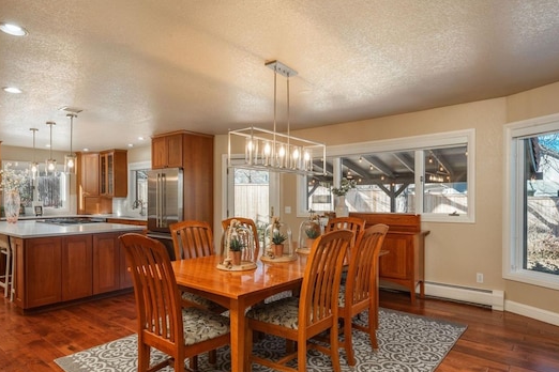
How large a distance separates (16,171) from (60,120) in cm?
368

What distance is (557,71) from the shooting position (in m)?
3.30

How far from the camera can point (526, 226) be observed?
13.0ft

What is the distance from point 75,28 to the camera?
234cm

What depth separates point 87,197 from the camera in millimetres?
8274

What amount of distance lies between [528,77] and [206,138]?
4.65 m

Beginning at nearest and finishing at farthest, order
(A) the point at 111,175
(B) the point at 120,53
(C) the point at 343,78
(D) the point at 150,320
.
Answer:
(D) the point at 150,320 < (B) the point at 120,53 < (C) the point at 343,78 < (A) the point at 111,175

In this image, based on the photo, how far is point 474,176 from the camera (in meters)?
4.27

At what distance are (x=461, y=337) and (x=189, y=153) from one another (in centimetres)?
470

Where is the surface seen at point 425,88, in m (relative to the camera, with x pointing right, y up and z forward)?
(1.50, 1.00, 3.72)

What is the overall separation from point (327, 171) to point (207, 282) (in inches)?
148

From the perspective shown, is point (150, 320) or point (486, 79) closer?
point (150, 320)

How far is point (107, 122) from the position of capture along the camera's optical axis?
516 centimetres

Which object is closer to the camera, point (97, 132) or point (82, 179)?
point (97, 132)

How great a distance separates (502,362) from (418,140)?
2.79 metres

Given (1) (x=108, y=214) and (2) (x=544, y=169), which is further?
(1) (x=108, y=214)

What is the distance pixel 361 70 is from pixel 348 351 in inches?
92.8

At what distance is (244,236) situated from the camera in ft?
8.45

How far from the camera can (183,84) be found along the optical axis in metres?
3.55

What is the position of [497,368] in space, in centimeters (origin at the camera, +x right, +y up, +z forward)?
(160, -135, 259)

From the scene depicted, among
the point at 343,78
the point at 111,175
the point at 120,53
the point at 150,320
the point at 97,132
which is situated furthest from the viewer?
the point at 111,175

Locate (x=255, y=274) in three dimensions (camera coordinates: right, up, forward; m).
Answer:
(-0.17, -0.61, 2.36)

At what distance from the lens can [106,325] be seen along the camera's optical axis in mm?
3352
